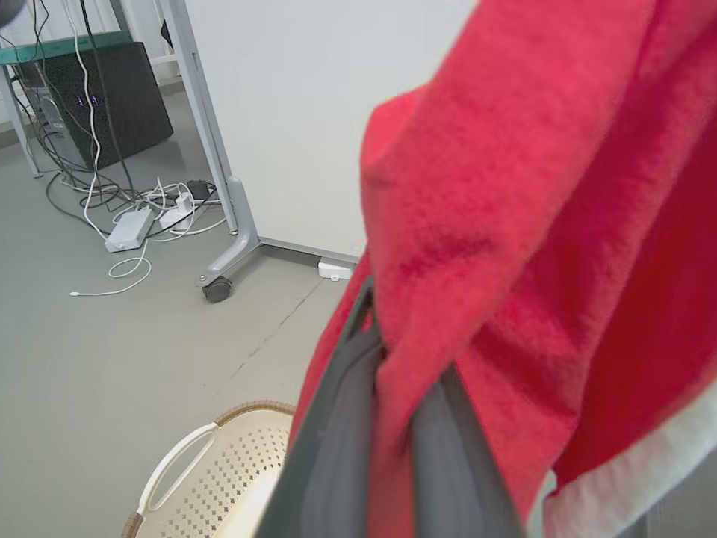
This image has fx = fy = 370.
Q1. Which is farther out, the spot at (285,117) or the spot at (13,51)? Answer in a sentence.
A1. Between the spot at (13,51) and the spot at (285,117), the one that lies farther from the camera is the spot at (13,51).

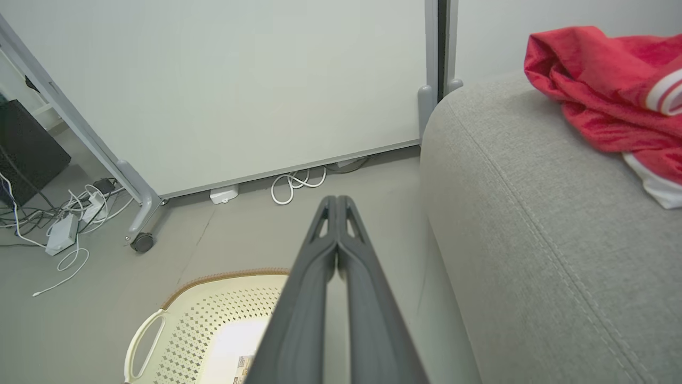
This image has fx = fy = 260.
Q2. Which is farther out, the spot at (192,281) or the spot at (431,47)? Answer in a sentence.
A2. Between the spot at (431,47) and the spot at (192,281), the one that lies farther from the camera is the spot at (431,47).

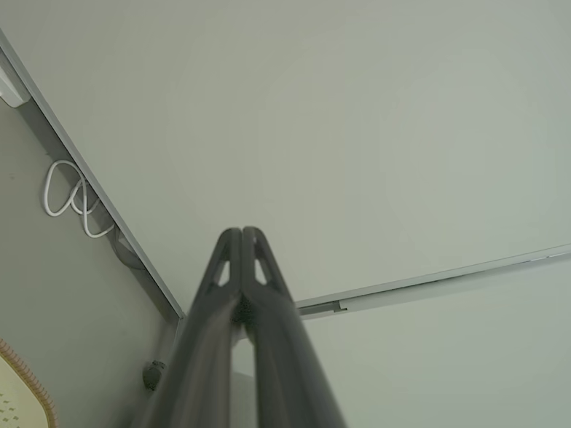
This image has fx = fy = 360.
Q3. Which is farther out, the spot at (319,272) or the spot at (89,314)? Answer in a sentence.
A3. Between the spot at (89,314) and the spot at (319,272), the one that lies farther from the camera is the spot at (319,272).

